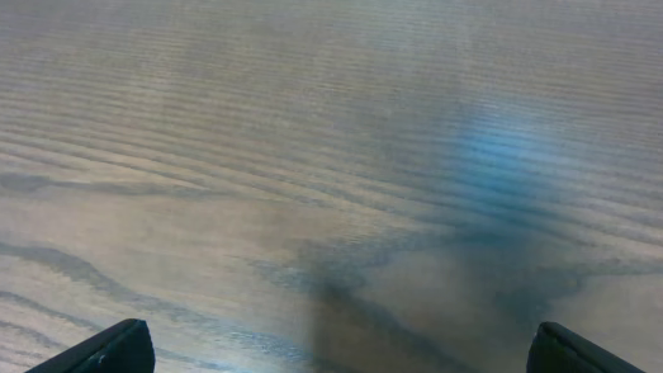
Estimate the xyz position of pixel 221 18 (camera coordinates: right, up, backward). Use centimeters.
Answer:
(-7.6, 11.5, -28.5)

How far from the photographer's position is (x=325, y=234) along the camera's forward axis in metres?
0.210

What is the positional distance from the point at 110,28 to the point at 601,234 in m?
0.329

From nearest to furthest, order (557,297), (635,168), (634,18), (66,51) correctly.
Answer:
(557,297), (635,168), (634,18), (66,51)

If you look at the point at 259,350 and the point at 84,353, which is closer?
the point at 84,353

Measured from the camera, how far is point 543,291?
0.188 metres

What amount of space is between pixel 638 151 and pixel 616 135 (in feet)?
0.044

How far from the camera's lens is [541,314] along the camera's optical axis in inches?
7.23

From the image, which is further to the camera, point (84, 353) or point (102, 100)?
point (102, 100)

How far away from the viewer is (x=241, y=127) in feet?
0.798

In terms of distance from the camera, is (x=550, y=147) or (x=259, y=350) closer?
(x=259, y=350)

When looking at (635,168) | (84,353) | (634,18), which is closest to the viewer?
(84,353)

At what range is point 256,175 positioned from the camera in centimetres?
22.8

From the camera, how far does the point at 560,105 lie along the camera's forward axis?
0.759 ft

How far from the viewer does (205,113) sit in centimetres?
25.0

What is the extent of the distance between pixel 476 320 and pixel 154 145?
0.199 metres

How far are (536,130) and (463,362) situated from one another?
0.131m

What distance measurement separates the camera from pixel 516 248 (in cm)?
19.8

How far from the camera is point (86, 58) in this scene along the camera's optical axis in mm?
278

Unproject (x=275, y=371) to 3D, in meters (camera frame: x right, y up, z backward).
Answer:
(-0.025, -0.083, -0.183)

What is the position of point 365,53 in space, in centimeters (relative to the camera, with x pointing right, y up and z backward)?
(2.1, 8.3, -26.0)

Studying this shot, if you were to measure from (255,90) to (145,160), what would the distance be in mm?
77

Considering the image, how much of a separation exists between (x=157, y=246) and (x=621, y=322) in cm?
22.5
